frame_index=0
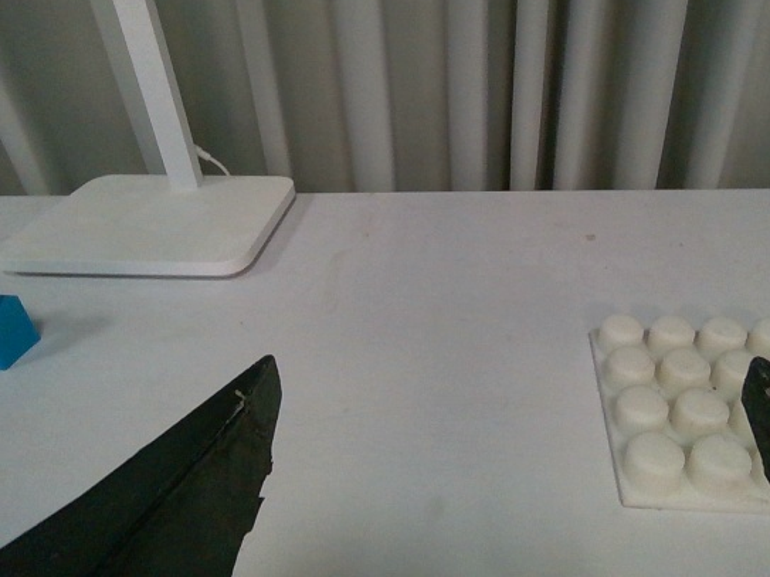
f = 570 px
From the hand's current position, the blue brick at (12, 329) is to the left.
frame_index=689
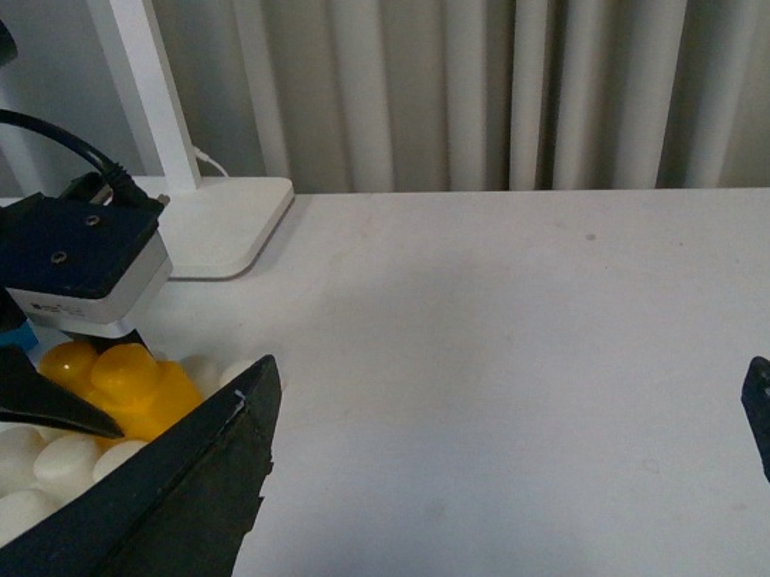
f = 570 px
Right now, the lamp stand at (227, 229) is 418 mm from the gripper tips.
